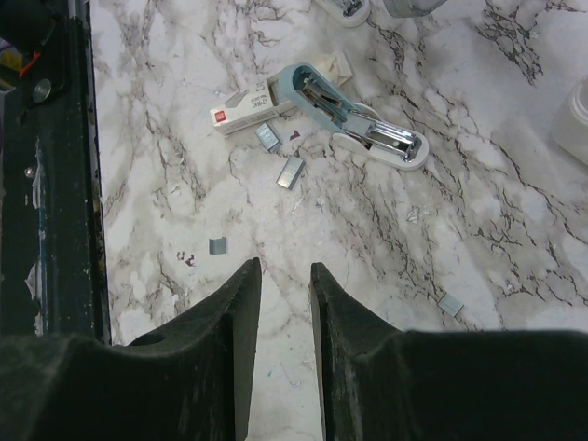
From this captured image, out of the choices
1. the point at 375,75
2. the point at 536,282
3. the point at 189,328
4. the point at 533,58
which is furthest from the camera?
the point at 375,75

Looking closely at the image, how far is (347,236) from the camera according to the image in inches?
10.38

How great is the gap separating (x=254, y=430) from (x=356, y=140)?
0.219 metres

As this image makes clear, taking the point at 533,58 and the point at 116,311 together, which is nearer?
the point at 533,58

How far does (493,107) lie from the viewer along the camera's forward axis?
24.6 cm

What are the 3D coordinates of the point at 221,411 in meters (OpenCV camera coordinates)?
(-0.016, 0.041, 0.079)

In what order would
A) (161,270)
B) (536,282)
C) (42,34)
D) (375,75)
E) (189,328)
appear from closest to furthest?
1. (189,328)
2. (536,282)
3. (375,75)
4. (161,270)
5. (42,34)

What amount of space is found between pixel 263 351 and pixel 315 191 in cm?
12.5

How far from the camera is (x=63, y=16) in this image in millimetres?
452

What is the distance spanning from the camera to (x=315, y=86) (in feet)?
0.784

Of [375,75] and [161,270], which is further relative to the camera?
[161,270]

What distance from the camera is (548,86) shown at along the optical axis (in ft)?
0.774

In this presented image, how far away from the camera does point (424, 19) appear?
0.280 meters

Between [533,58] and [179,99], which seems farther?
[179,99]

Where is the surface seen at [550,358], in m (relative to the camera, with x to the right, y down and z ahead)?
(0.023, 0.012, 0.032)

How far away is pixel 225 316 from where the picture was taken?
90 mm

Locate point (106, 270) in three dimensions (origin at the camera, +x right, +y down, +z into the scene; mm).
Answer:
(-179, 48, 348)

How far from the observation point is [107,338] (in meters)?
0.324

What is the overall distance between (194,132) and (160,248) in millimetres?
110

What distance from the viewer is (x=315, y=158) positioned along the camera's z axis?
11.33 inches

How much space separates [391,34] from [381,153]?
0.104m

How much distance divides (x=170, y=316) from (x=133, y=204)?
0.379 ft

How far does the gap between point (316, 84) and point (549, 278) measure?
0.186 meters
